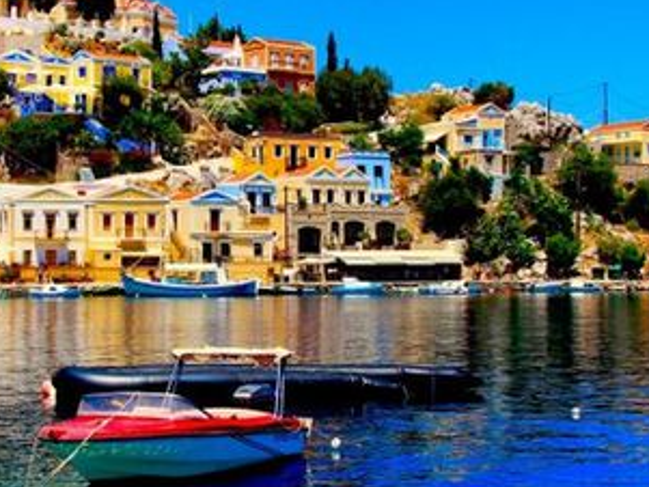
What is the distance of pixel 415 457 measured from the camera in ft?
92.9

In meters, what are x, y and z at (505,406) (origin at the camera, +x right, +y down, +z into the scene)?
(4.74, 4.33, 37.05)

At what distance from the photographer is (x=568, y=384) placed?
42.3m

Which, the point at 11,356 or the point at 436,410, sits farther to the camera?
the point at 11,356

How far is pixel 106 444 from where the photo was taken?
22687 mm

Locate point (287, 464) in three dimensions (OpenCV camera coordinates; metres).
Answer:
(-0.72, 4.27, 26.38)

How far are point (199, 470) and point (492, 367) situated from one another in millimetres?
24547

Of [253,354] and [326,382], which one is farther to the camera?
[326,382]

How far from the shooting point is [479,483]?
996 inches

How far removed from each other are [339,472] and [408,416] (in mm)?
8830

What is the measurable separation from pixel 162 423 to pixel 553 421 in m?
13.7

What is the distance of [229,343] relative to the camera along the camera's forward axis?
179 ft

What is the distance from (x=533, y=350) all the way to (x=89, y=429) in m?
33.9

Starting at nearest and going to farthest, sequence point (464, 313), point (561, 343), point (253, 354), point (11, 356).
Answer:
1. point (253, 354)
2. point (11, 356)
3. point (561, 343)
4. point (464, 313)

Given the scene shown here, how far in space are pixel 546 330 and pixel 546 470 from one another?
38814mm

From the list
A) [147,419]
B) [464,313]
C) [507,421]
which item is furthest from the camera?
[464,313]

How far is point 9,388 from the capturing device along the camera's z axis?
3911 centimetres

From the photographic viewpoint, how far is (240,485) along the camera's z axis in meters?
24.0

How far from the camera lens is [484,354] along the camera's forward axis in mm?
52083

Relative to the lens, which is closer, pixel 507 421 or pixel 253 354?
pixel 253 354

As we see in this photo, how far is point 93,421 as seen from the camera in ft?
75.5

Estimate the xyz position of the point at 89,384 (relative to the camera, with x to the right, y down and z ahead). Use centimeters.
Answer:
(-593, 358, 3403)

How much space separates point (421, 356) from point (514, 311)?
31.2 meters
